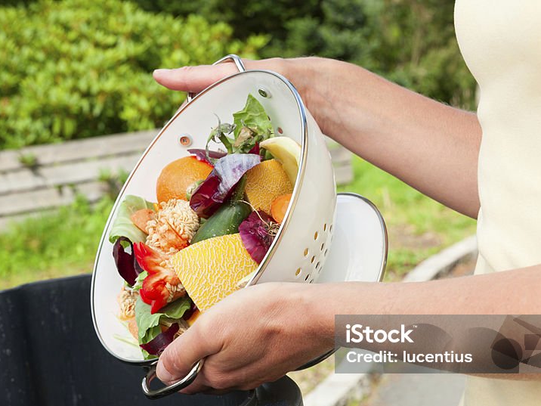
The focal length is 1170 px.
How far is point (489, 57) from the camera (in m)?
0.818
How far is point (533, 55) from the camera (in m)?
0.777
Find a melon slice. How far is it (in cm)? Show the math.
Position in the image: (213, 268)
Edges: (183, 284), (247, 251)
Size in the image = sqrt((247 - 183)^2 + (284 - 251)^2) = 72 px
Actual size ≈ 5.4 cm
Distance from the camera = focal length * actual size / size in the image = 1170 * 5.4 / 72 = 87.8 cm
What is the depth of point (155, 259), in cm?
90.9
